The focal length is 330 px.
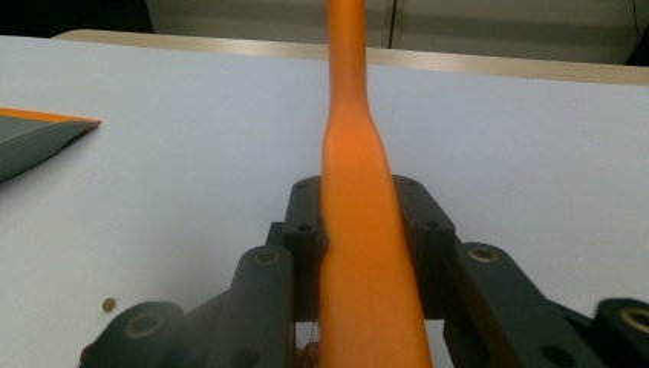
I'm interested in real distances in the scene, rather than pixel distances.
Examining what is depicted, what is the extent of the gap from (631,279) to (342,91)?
16.0cm

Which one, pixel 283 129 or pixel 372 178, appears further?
pixel 283 129

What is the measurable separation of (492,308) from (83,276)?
0.568 ft

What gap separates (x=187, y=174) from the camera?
207 mm

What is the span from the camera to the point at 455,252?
0.072 meters

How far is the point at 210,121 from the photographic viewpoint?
9.92 inches

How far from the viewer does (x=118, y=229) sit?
0.573ft

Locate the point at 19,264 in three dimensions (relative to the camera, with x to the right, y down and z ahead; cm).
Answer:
(-14.6, 3.9, 15.9)

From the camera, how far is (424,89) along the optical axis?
0.285 m

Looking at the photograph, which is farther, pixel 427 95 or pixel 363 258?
pixel 427 95

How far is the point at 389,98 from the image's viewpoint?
274mm

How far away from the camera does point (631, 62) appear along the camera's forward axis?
3.377 feet

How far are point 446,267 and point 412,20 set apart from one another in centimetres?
138.0

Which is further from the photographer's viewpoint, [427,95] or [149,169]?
[427,95]

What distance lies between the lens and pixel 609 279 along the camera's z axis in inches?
5.87

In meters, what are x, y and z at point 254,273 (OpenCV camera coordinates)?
(-0.014, 0.018, 0.066)

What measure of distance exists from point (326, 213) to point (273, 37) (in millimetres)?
1394

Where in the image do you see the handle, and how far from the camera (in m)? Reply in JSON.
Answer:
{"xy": [360, 213], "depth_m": 0.082}
